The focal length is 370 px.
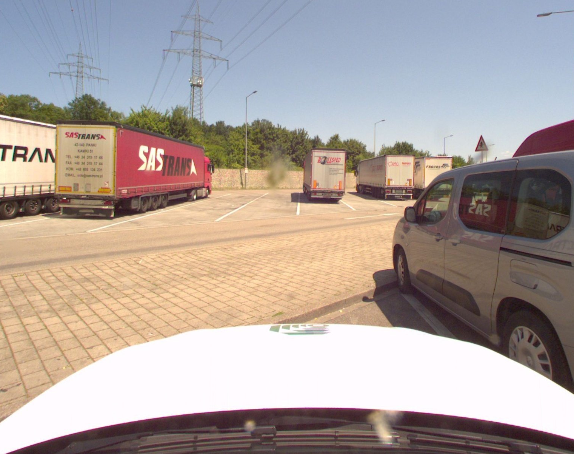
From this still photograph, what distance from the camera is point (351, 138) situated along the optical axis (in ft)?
235

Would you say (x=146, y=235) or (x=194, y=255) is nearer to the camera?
(x=194, y=255)

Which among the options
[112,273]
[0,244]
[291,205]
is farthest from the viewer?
[291,205]

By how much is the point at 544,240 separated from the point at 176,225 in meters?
13.3

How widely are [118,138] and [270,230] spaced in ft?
26.6

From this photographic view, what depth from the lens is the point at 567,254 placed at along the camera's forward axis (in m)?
2.23

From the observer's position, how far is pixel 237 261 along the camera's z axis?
22.4 ft

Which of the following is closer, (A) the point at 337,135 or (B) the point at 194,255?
(B) the point at 194,255

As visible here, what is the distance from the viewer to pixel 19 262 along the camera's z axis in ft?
24.2

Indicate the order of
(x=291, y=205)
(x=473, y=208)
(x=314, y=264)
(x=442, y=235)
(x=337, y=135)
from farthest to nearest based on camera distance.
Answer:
(x=337, y=135)
(x=291, y=205)
(x=314, y=264)
(x=442, y=235)
(x=473, y=208)

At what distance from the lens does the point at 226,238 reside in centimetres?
1035

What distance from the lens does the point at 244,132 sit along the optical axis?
5425cm

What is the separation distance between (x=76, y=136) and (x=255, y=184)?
116 ft

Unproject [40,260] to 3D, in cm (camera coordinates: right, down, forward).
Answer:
(-489, 63, 750)

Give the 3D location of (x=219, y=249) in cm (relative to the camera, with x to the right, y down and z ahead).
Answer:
(-143, 45, 788)

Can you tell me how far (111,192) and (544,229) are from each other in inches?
607

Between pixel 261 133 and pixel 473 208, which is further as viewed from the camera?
pixel 261 133

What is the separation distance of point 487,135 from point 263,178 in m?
37.1

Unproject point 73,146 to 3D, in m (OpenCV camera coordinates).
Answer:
(-8.76, -3.28, 14.99)

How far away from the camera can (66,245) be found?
9514 millimetres

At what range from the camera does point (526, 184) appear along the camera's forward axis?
9.35 ft

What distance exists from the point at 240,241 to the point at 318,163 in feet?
60.5

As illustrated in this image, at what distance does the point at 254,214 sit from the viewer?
18883 millimetres
